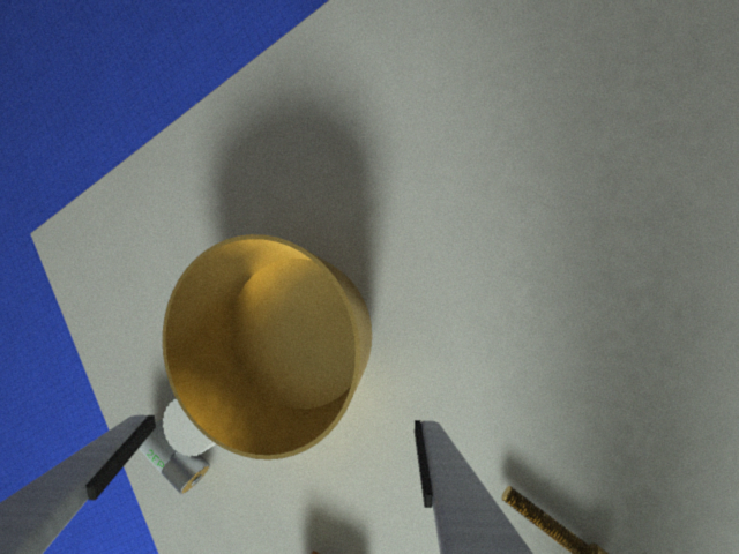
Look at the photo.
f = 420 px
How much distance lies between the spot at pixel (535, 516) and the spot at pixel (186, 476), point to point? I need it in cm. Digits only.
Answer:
23.0
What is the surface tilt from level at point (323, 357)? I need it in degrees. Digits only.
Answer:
0
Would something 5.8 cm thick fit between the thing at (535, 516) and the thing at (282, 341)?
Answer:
yes
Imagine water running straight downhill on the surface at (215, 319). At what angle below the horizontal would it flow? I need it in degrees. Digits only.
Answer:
79
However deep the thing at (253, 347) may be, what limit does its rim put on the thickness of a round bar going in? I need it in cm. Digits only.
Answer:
12.3
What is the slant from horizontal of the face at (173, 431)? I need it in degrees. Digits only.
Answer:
0
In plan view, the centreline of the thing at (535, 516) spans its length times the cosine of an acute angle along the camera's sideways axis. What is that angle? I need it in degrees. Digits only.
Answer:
33
